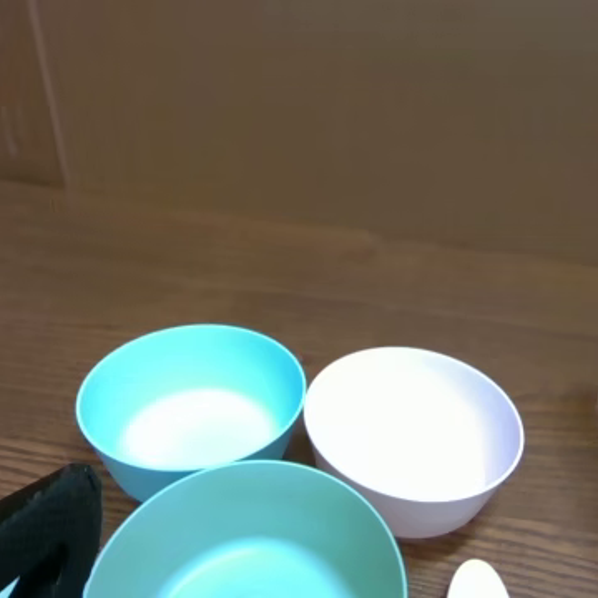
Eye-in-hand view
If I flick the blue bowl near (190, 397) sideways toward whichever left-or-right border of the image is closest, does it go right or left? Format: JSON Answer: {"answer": "left"}
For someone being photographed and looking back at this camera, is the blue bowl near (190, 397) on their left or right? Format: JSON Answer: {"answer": "right"}
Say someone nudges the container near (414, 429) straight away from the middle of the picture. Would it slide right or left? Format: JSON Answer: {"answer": "right"}
